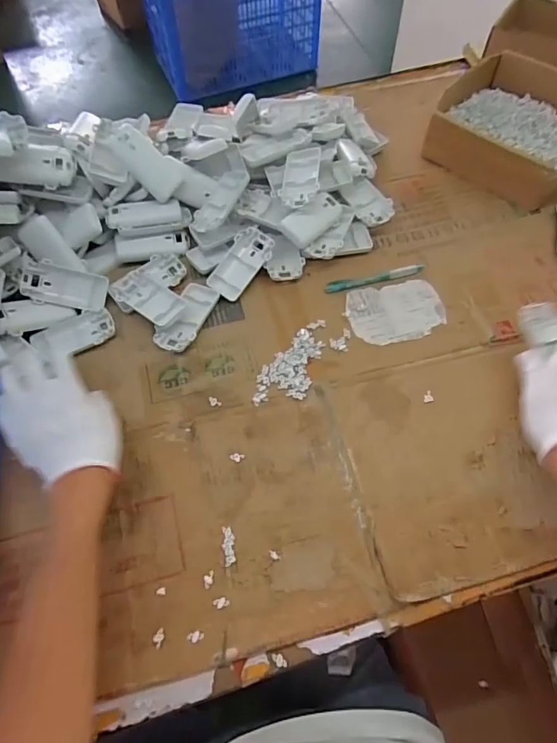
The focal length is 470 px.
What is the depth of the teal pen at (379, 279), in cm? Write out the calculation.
Edges: (324, 289), (423, 269)
Actual size parallel to the image plane ≈ 12.8 cm
Size in pixels = √((423 - 324)² + (289 - 269)²) = 101 px
Depth = focal length × actual size / size in pixels = 470 × 12.8 / 101 = 59.6 cm
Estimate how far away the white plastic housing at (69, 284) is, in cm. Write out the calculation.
Edges: (20, 278), (106, 296)
Actual size parallel to the image plane ≈ 10.8 cm
Size in pixels = √((106 - 20)² + (296 - 278)²) = 88 px
Depth = focal length × actual size / size in pixels = 470 × 10.8 / 88 = 57.7 cm
